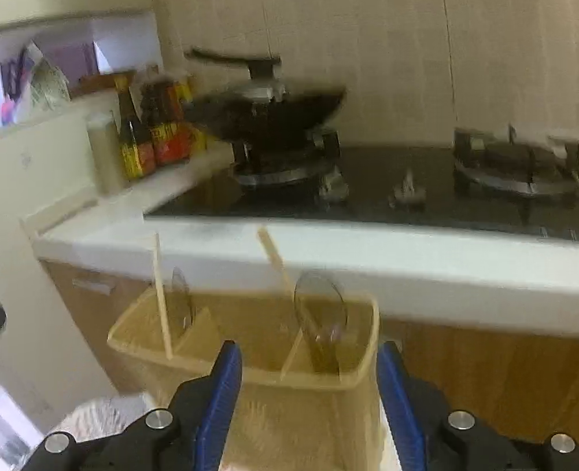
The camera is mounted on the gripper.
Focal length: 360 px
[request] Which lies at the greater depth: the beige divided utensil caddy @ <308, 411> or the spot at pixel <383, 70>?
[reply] the spot at pixel <383, 70>
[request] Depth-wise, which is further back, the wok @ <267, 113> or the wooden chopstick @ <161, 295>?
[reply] the wok
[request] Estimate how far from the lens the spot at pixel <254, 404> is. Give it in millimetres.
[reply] roughly 192 mm
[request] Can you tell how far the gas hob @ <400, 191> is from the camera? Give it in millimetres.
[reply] roughly 416 mm
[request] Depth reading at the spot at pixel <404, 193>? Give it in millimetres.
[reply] roughly 407 mm
